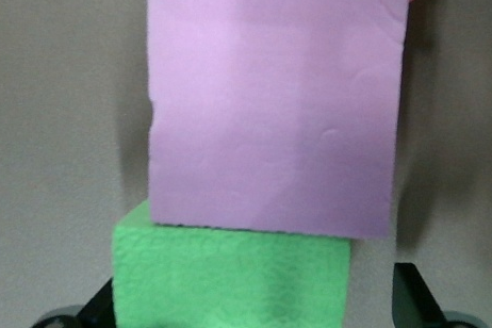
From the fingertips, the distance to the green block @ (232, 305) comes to 6.1 cm.
